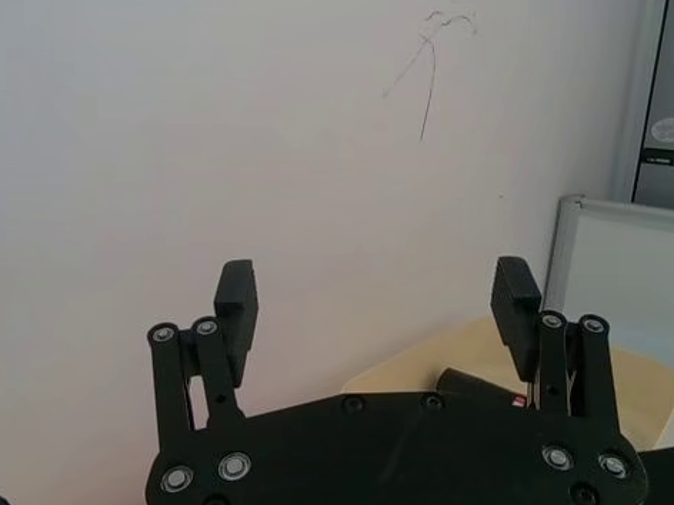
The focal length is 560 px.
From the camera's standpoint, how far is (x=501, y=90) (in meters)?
0.717

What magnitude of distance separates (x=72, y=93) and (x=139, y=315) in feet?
0.522

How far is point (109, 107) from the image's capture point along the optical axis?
35.5 centimetres

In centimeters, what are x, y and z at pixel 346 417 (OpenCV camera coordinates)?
(0.2, 3.5, 12.4)

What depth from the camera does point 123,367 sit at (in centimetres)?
41.3

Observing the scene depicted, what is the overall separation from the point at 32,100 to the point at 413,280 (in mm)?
457

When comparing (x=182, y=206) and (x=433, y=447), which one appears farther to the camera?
(x=182, y=206)

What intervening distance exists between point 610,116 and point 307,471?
1.135 m

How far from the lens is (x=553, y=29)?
779 mm

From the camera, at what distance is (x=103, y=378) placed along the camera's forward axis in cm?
40.4

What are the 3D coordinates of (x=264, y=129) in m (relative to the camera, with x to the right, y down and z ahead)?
(-0.057, -0.099, 0.449)

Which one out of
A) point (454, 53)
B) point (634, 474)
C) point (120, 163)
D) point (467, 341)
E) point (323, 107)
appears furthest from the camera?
point (467, 341)

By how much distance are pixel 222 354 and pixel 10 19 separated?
0.254m

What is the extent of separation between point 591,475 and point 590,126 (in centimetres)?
101.5

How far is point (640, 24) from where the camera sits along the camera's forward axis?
105.3cm

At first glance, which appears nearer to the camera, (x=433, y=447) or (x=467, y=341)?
(x=433, y=447)

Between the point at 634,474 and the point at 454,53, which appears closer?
the point at 634,474

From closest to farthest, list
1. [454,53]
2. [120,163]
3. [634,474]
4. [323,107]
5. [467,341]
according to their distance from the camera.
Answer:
[634,474]
[120,163]
[323,107]
[454,53]
[467,341]

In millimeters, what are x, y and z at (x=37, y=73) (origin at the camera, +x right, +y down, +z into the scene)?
(-168, -101, 320)

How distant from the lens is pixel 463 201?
0.719m

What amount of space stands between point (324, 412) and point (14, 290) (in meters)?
0.288

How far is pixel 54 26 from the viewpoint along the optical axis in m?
0.319

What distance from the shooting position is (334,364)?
0.602 metres
